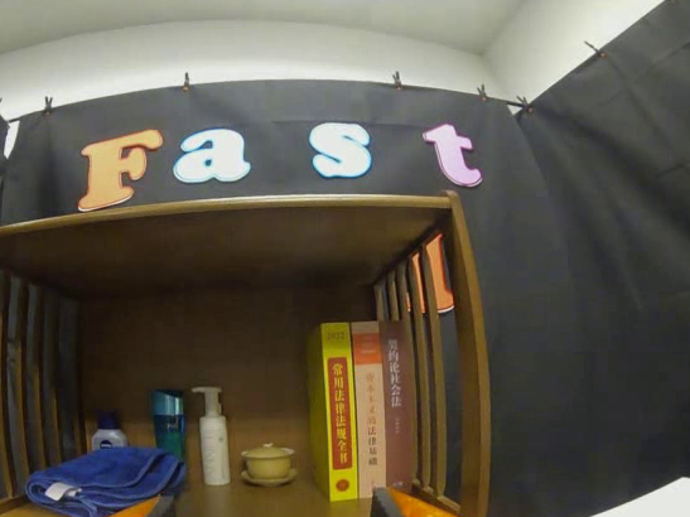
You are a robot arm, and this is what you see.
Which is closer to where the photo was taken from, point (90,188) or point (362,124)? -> point (90,188)
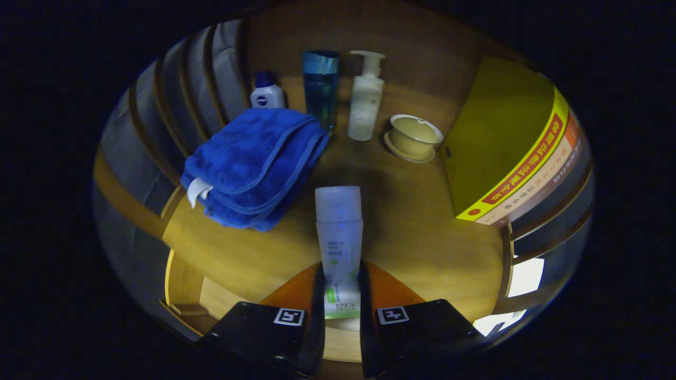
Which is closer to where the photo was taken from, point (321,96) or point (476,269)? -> point (476,269)
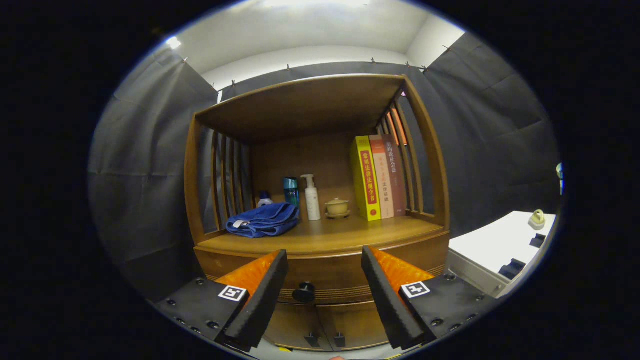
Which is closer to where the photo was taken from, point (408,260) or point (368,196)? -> point (408,260)
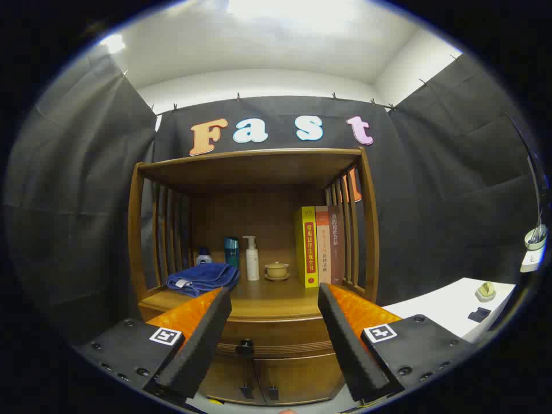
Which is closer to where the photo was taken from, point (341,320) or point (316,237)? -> point (341,320)
